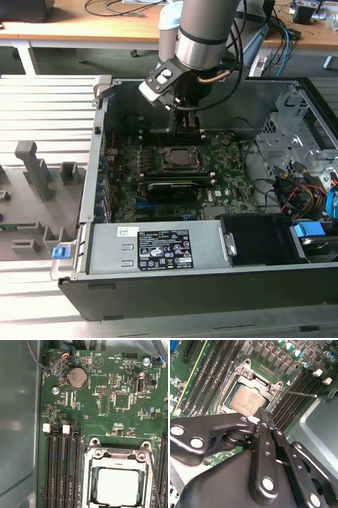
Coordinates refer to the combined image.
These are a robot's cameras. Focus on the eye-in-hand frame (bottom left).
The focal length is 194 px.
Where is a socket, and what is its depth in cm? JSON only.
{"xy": [117, 453], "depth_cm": 21.1}
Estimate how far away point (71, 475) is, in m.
0.22
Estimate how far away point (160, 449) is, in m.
0.21
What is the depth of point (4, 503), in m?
0.16
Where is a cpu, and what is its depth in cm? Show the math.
Location: (118, 486)
Edges: (96, 486), (138, 489)
Apparent size = √((138 - 96)² + (489 - 486)²) = 42 px
Real size ≈ 4.6 cm
Distance from the camera = focal length × real size / apparent size = 194 × 4.6 / 42 = 21.2 cm
